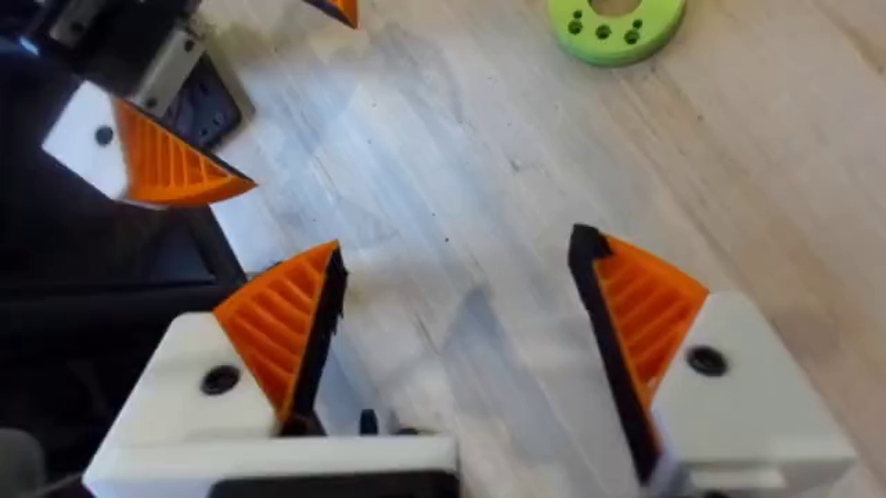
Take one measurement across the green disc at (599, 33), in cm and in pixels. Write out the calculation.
Real size ~ 7.9 cm
Edges: (554, 33), (673, 33)
Size in pixels = 673 - 554 = 119 px
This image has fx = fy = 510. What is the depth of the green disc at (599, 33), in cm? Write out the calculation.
Distance from the camera = focal length * real size / size in pixels = 510 * 7.9 / 119 = 33.9 cm
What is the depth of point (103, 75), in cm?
26.5
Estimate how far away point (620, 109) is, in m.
0.361
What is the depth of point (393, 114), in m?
0.413
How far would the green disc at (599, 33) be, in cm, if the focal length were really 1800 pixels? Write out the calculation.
Distance from the camera = focal length * real size / size in pixels = 1800 * 7.9 / 119 = 119.5 cm
